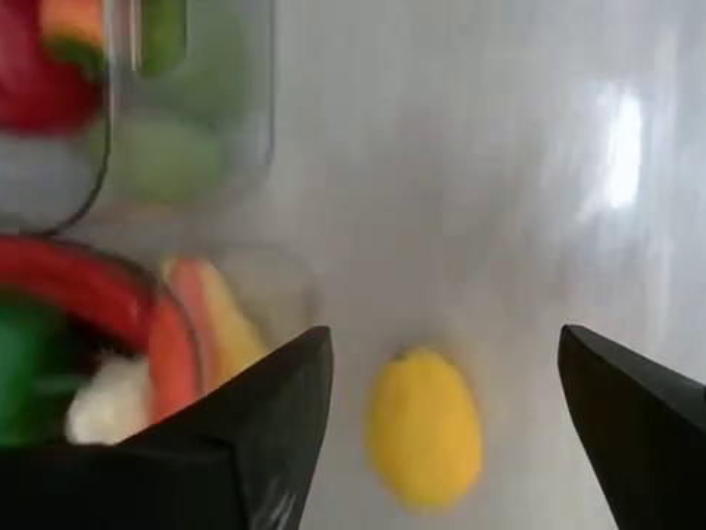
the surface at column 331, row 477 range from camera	27 centimeters
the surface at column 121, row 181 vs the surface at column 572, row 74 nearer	the surface at column 572, row 74
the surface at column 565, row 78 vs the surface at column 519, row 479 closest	the surface at column 565, row 78
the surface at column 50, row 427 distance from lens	22 centimeters
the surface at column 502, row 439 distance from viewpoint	23 centimeters
